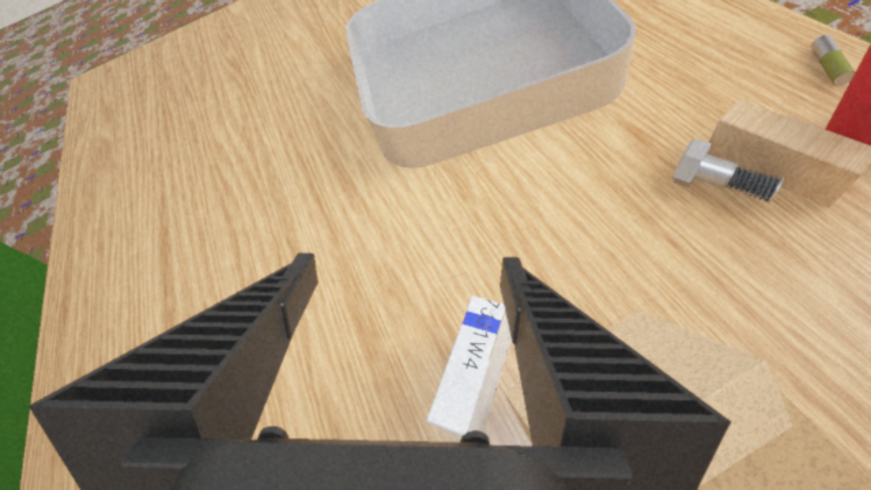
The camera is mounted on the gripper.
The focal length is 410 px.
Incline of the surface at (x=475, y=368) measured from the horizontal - 0°
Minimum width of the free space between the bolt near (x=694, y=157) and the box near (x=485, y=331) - 17 centimeters
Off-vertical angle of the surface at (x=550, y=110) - 0°
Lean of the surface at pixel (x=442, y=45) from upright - 90°
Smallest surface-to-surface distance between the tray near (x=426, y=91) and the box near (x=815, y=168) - 9 centimeters
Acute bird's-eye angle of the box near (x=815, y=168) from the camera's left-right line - 48°
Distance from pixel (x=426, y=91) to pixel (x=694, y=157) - 27 centimeters
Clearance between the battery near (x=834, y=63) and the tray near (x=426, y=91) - 15 centimeters
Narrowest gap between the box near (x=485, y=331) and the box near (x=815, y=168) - 22 centimeters
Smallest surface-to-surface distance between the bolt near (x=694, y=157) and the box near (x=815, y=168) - 1 centimeter
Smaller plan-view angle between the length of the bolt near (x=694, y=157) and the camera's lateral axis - 38°
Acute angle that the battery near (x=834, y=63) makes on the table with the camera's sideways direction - 85°
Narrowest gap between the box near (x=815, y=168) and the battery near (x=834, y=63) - 9 centimeters
